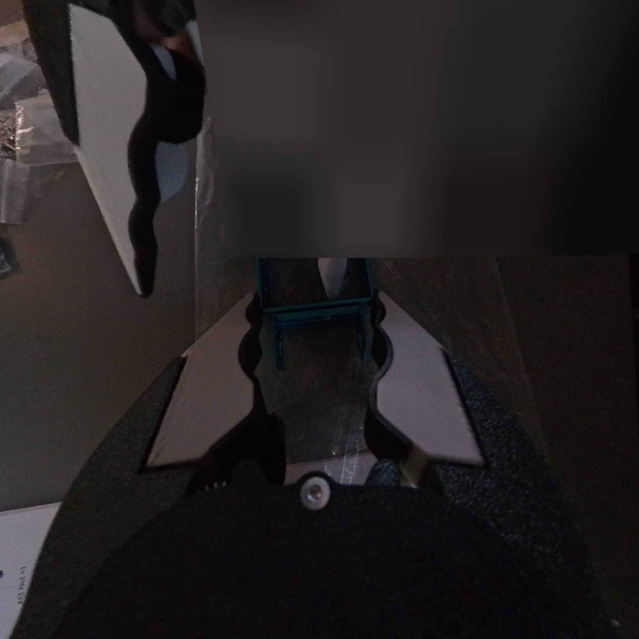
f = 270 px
### From the camera's point of view, how much farther is the surface at [588, 430] than the surface at [446, 368]? Spell it out.
fifty-two millimetres

### From the camera's point of view, how much farther is the surface at [169, 210] than the surface at [532, 398]? Spell it out.
twenty-eight millimetres

### Please report the distance between the lens and the surface at [610, 404]. Spell it out.
one hundred forty-one millimetres

### Along the viewing direction, how far away is the blue U-shaped metal bracket at [313, 307]? Spell it out.
one hundred thirty-one millimetres

